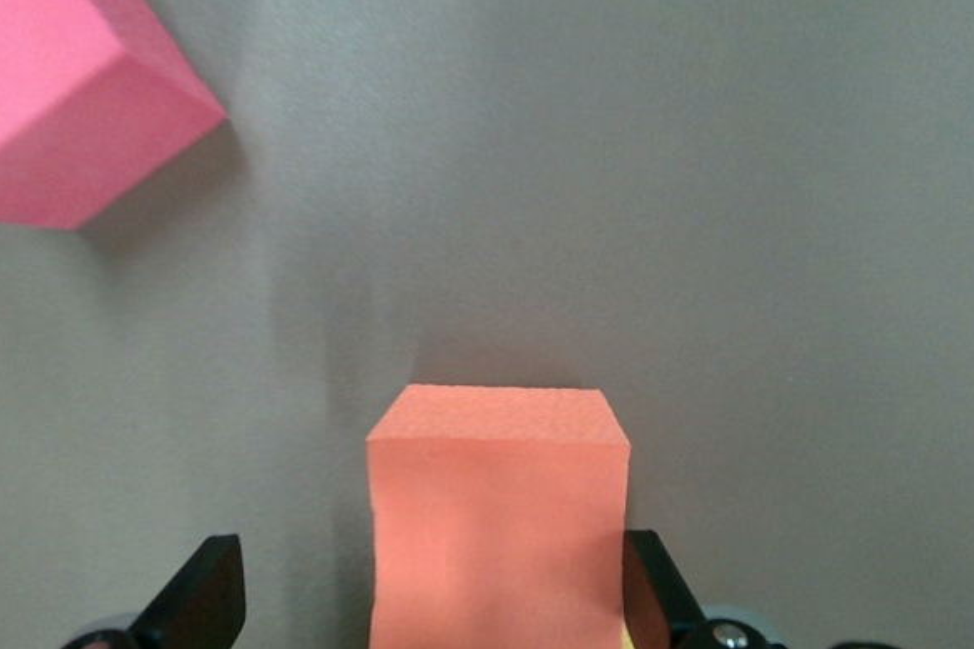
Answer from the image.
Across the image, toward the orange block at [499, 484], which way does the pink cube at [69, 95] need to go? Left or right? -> right
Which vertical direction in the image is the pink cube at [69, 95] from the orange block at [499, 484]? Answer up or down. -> up
